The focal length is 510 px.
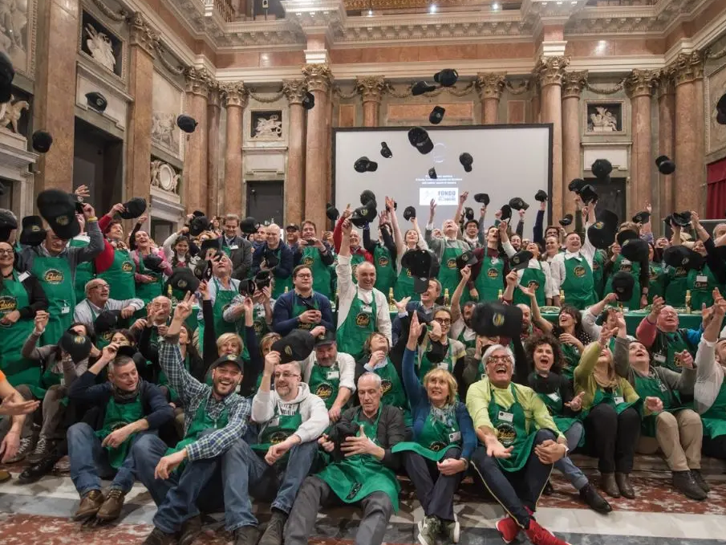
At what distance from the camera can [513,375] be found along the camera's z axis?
15.4ft

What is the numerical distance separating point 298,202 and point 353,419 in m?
12.6

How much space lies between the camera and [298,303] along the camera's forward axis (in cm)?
537

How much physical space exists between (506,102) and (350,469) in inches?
583

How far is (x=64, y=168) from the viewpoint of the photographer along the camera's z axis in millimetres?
10272

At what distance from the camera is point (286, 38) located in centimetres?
1640

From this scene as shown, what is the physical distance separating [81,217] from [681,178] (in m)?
14.6

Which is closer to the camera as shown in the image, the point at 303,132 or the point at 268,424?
the point at 268,424

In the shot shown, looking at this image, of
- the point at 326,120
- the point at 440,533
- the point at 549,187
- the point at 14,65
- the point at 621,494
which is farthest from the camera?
the point at 326,120

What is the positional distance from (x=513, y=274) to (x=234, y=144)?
44.1 feet

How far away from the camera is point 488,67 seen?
51.6 ft

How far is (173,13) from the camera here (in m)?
14.6

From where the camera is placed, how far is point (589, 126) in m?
15.5

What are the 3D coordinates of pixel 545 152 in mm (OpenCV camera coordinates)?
(4933, -3232, 13704)

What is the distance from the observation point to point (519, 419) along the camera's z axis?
3.91m

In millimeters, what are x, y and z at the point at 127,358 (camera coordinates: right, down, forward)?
(-1871, 685, 4141)

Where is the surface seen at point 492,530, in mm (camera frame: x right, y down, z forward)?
(913, 1806, 3557)

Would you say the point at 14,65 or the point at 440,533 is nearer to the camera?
the point at 440,533

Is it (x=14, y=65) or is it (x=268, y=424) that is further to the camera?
(x=14, y=65)

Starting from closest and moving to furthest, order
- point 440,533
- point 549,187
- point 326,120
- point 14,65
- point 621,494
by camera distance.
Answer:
point 440,533
point 621,494
point 14,65
point 549,187
point 326,120

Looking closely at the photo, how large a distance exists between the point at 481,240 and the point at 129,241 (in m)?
6.17

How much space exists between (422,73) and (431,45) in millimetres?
885

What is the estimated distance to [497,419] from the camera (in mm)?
3893
